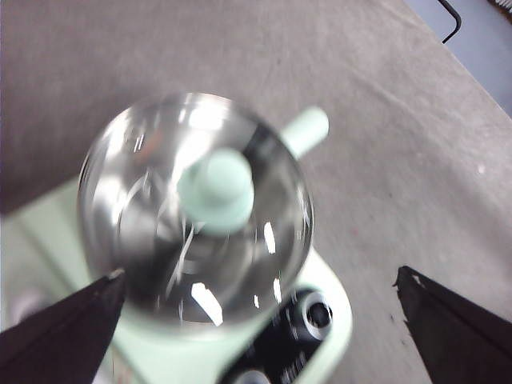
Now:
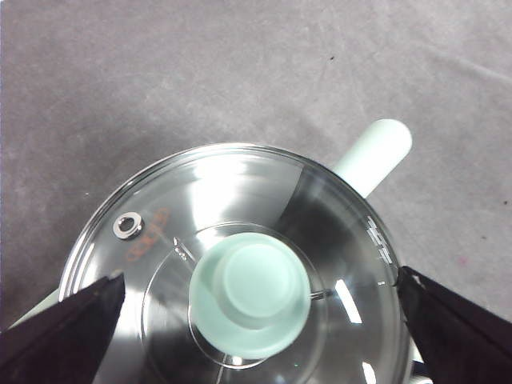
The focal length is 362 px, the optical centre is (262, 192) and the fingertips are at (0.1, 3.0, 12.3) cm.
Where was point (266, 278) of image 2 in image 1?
[231, 175]
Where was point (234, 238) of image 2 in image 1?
[211, 153]
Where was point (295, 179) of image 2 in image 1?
[250, 135]
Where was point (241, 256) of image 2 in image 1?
[218, 160]
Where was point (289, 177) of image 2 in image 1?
[245, 132]
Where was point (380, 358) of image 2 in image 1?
[287, 261]
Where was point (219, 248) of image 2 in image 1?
[200, 160]
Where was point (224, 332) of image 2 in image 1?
[198, 209]
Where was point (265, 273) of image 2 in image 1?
[231, 172]
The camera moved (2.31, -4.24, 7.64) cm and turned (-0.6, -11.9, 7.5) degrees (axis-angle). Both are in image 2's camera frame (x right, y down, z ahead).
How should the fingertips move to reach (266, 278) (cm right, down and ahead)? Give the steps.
In image 1: (231, 175)
Lens distortion: small
With the camera's turn undone = (231, 175) rotated by (0.6, 11.9, -7.5) degrees = (304, 170)
Disparity in y = 170 - 278 = -108 px
Pixels from centre = 170 - 192 = -22 px
Depth = (focal length * move down - pixels from centre * move ahead) / disparity = (362 * (-4.24) - (-22) * 7.64) / (-108) = (-1534.88 - (-168.08)) / (-108) = -1366.8 / (-108) = 12.7 cm
Right of the camera = (x - centre x) * depth / focal length = (266 - 262) * 12.7 / 362 = 0.1 cm
Down from the camera = (y - centre y) * depth / focal length = (278 - 192) * 12.7 / 362 = 3.0 cm
From the fingertips = (right, down, depth) - fingertips = (0.1, 3.0, 12.7) - (0.1, 3.0, 12.3) = (0.0, 0.0, 0.4) cm
Between the fingers? yes
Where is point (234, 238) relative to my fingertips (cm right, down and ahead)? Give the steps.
In image 1: (211, 153)
Lens distortion: small
With the camera's turn undone = (211, 153) rotated by (0.6, 11.9, -7.5) degrees = (281, 152)
Disparity in y = 152 - 238 = -86 px
Pixels from centre = 152 - 192 = -40 px
Depth = (focal length * move down - pixels from centre * move ahead) / disparity = (362 * (-4.24) - (-40) * 7.64) / (-86) = (-1534.88 - (-305.6)) / (-86) = -1229.28 / (-86) = 14.3 cm
Right of the camera = (x - centre x) * depth / focal length = (234 - 262) * 14.3 / 362 = -1.1 cm
Down from the camera = (y - centre y) * depth / focal length = (238 - 192) * 14.3 / 362 = 1.8 cm
From the fingertips = (right, down, depth) - fingertips = (-1.1, 1.8, 14.3) - (0.1, 3.0, 12.3) = (-1.2, -1.2, 2.0) cm
Between the fingers? no
